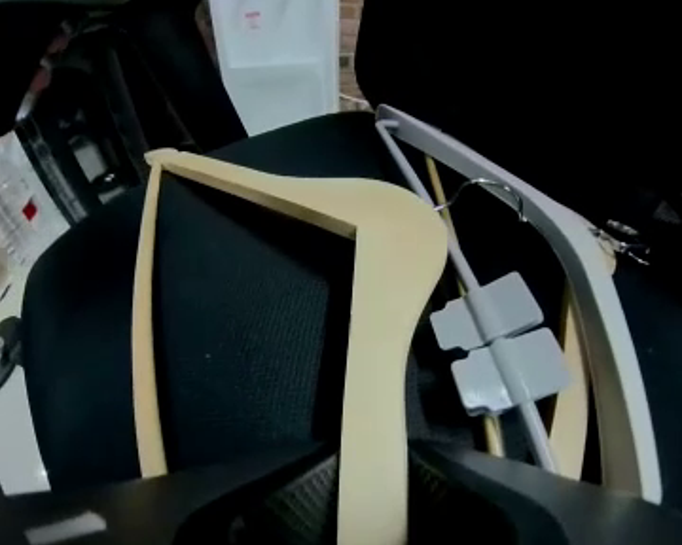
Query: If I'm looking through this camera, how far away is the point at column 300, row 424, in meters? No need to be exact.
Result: 0.12 meters
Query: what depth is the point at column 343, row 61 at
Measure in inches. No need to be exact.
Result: 37 inches
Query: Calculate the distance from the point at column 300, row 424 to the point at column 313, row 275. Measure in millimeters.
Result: 76 millimeters
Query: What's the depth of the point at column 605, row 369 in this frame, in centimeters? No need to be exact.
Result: 10 centimeters
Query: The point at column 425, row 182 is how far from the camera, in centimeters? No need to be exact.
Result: 24 centimeters
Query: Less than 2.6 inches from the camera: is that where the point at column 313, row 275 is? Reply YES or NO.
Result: NO
